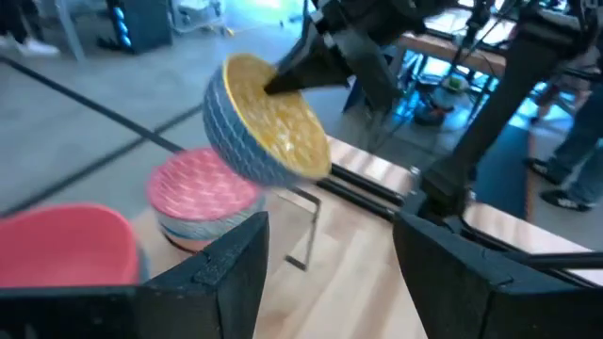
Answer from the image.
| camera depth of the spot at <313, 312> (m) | 0.50 |
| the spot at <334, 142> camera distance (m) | 0.85 |
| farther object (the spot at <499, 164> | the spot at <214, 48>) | spot at <214, 48> |
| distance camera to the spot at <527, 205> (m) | 1.99 |
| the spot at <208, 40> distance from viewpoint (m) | 3.58 |
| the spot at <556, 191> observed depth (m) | 2.07 |
